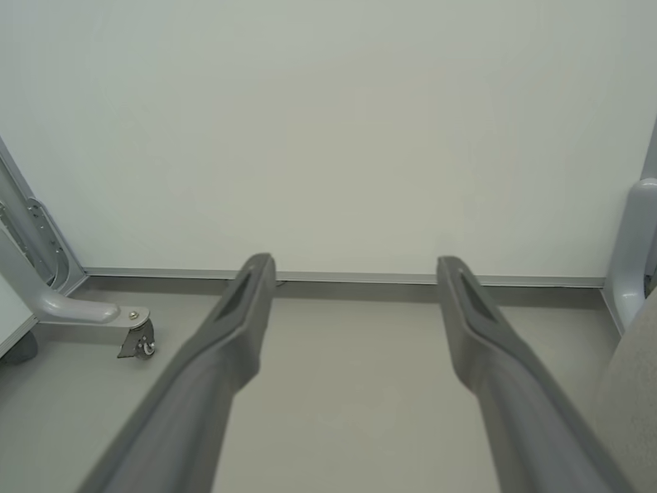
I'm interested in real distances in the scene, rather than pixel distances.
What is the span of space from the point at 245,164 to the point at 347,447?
1.328ft

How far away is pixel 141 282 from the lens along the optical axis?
875mm

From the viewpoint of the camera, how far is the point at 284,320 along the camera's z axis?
71.4 centimetres

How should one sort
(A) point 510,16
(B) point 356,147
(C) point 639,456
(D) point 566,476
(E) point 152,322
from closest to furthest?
(D) point 566,476
(C) point 639,456
(A) point 510,16
(B) point 356,147
(E) point 152,322

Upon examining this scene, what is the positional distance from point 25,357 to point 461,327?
0.883 metres

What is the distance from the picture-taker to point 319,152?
0.554 metres

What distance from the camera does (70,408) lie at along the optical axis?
637 mm

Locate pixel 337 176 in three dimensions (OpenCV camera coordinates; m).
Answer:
(0.013, -0.099, 0.569)

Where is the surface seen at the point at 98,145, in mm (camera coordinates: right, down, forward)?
(-357, -157, 632)

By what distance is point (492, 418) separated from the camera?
74 mm

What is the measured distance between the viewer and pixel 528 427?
0.064 meters

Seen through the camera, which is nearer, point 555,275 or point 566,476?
point 566,476

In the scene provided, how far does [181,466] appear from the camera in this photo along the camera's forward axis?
2.47 inches

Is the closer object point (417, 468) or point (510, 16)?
point (510, 16)

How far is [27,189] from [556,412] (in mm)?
880

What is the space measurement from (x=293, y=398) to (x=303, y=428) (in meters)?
0.049

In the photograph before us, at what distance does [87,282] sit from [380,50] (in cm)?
79.7

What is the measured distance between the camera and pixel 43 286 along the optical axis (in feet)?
2.267

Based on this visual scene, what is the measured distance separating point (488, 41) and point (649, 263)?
14.21 inches

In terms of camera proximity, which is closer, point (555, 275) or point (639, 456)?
point (639, 456)

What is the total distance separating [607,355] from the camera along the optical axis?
1.802ft

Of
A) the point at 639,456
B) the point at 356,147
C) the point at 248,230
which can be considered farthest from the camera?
the point at 248,230

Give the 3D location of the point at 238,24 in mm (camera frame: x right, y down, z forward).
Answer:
(-108, -267, 481)
